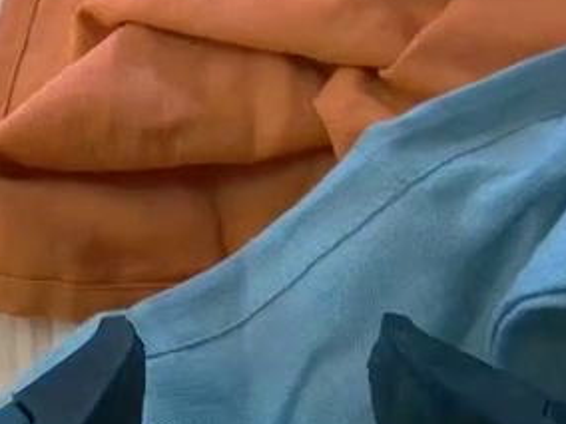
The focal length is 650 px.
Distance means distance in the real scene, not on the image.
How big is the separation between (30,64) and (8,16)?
0.023 meters

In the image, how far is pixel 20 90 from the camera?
209 mm

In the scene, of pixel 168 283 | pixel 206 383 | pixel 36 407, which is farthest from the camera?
pixel 168 283

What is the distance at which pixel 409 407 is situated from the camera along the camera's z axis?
9.1 cm

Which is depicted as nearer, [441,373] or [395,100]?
[441,373]

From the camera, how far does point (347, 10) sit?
0.553ft

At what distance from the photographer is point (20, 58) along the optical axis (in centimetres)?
21.3

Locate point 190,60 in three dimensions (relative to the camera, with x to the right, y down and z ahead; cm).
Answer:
(-2.6, -4.1, 17.6)

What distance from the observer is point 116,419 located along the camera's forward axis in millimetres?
78

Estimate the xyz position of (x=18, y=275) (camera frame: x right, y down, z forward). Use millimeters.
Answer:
(-69, 17, 160)

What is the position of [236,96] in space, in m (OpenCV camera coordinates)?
(-0.013, -0.031, 0.176)

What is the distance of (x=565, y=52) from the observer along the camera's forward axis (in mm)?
158

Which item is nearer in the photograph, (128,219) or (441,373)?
(441,373)

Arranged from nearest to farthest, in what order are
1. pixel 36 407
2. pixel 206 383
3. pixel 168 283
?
pixel 36 407
pixel 206 383
pixel 168 283

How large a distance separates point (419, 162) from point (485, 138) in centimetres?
1.7

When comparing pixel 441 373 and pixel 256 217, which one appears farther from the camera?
pixel 256 217

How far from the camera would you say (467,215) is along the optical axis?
139 mm

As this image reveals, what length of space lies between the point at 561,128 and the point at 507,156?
0.039 feet

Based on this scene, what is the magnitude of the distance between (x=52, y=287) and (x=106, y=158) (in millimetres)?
37

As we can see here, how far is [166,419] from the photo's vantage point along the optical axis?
12.6 cm

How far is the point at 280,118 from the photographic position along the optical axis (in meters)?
0.175

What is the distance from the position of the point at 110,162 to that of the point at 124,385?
9.1cm

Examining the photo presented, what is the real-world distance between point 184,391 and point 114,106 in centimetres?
7.4
